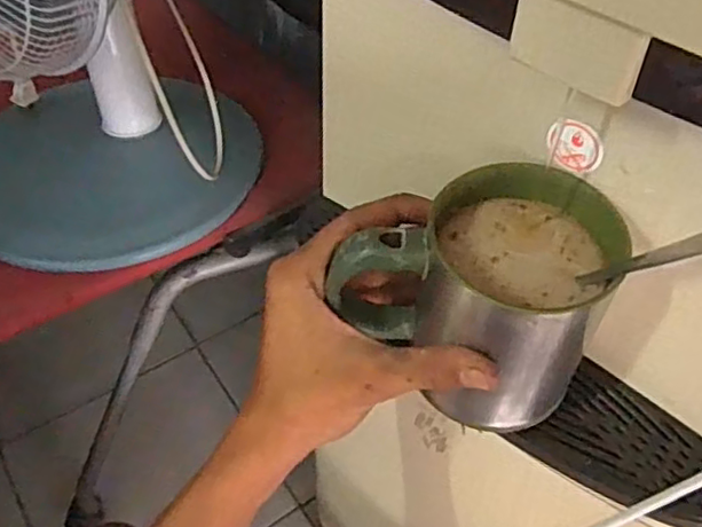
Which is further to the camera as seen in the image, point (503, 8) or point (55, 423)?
point (55, 423)

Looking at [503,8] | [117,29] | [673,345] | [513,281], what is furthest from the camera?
[117,29]

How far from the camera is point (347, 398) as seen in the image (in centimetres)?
32.8

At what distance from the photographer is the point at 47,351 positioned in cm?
99.0

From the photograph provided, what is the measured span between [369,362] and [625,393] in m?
0.155

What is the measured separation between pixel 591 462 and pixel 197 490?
0.660 ft

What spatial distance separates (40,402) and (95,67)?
0.549 m

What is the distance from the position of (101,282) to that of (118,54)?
0.203 m

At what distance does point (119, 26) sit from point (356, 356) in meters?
0.426

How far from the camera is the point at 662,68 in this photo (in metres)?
0.231

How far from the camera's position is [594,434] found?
0.366 metres

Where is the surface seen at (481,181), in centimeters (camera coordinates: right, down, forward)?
(6.2, -3.9, 33.1)

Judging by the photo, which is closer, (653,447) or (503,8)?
(503,8)

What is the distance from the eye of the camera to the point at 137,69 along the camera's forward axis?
0.634 m

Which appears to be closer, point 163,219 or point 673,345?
point 673,345

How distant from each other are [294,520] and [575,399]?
0.615 m

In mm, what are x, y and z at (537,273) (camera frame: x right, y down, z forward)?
(85, 4, 316)

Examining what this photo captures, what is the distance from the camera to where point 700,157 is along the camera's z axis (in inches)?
11.03

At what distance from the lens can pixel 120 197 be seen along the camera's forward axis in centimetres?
66.0

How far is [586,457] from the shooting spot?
360 millimetres

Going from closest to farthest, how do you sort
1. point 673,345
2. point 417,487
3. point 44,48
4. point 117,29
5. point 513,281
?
point 513,281
point 673,345
point 44,48
point 417,487
point 117,29

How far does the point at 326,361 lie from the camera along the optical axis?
331 millimetres

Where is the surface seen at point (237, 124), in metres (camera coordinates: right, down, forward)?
(-0.115, -0.142, 0.708)
